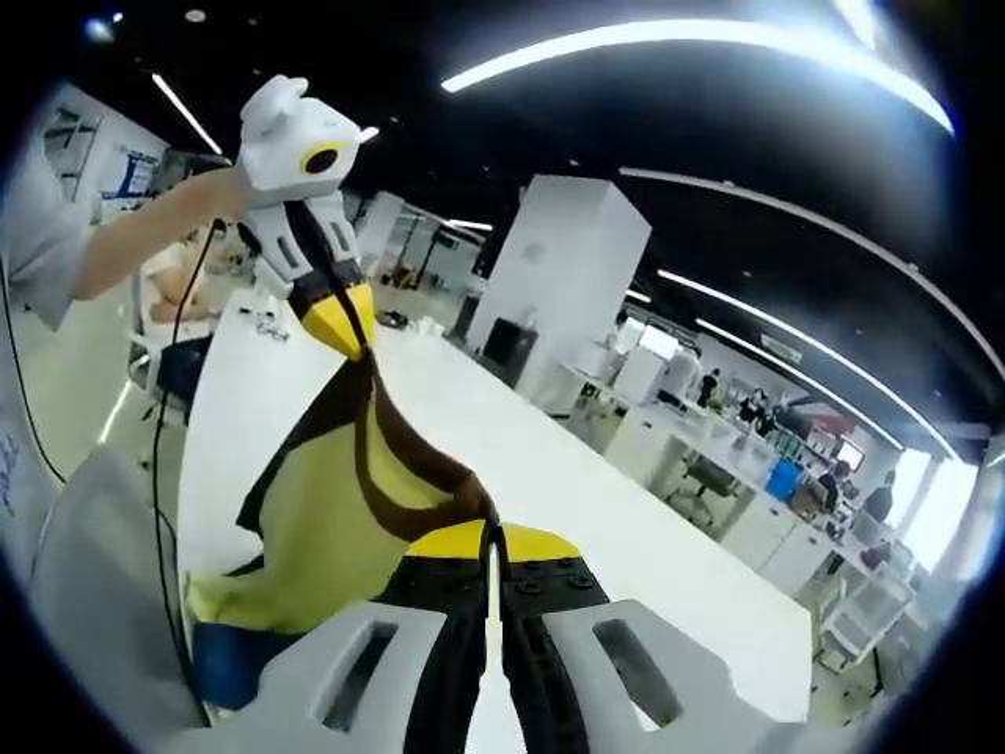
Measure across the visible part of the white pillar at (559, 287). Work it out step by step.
Physical size ≈ 140.9 cm
Opposite edges: (496, 261), (616, 311)
Size in the image = sqrt((616 - 496)^2 + (311 - 261)^2) = 130 px
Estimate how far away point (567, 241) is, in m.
2.912
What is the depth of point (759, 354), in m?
5.089
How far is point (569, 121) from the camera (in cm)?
221.9
